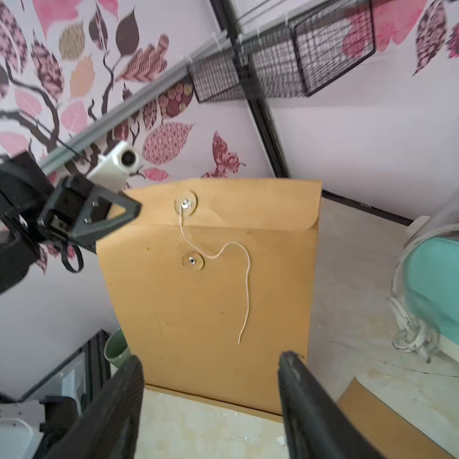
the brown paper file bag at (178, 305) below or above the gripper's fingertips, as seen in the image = above
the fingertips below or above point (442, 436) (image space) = above
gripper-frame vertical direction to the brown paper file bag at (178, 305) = down
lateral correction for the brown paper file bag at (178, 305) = left
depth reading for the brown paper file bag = 28 centimeters
